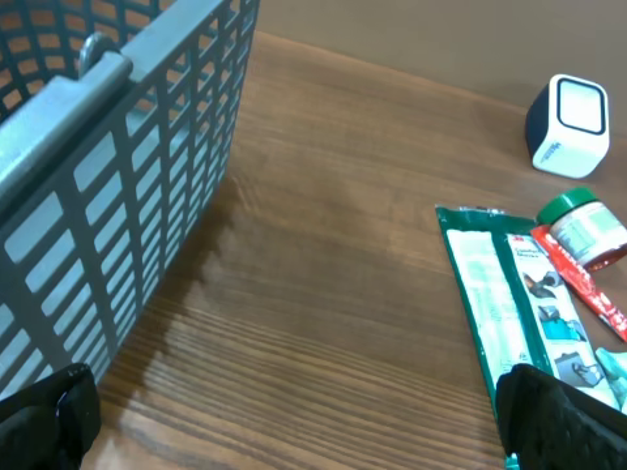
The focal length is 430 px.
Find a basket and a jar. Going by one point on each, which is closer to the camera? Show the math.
Basket: at (63, 98), depth ≈ 13.7 cm
Jar: at (588, 230), depth ≈ 47.0 cm
Compare the depths: 13.7 < 47.0
Closer to the camera: basket
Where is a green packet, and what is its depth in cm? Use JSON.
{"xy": [528, 330], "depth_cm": 42.4}
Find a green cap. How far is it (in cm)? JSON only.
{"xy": [578, 196], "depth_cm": 49.6}
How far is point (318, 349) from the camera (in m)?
0.389
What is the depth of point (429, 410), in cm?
37.4
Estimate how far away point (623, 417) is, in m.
0.068
